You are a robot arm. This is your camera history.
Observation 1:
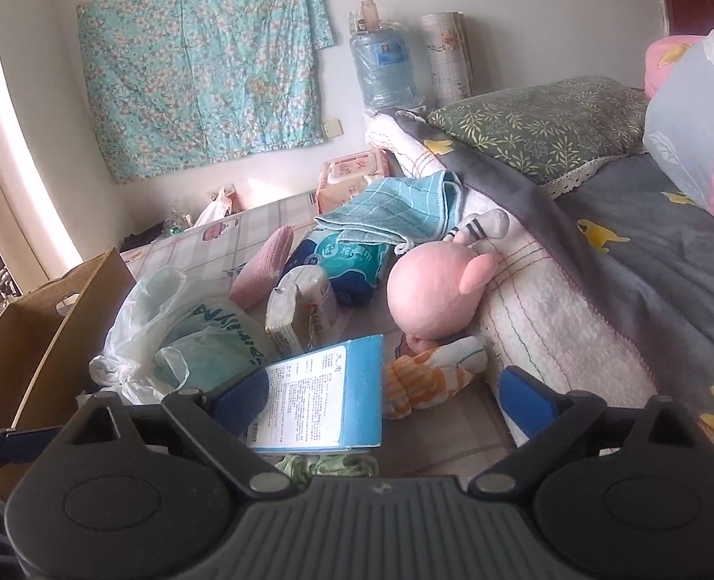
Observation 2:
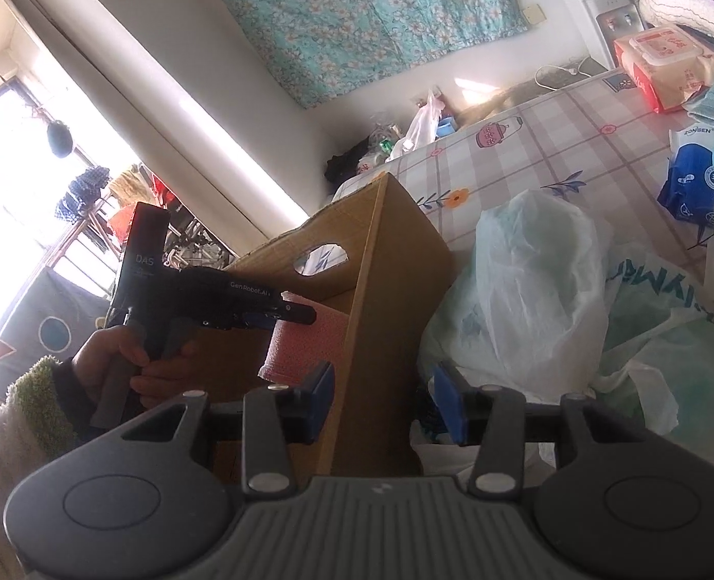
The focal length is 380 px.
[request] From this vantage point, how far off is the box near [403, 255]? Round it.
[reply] 0.31 m
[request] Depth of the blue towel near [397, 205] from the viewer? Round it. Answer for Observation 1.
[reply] 0.45 m
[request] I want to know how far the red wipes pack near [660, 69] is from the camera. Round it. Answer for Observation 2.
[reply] 0.26 m
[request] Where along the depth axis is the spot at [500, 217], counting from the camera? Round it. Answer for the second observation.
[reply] 0.23 m
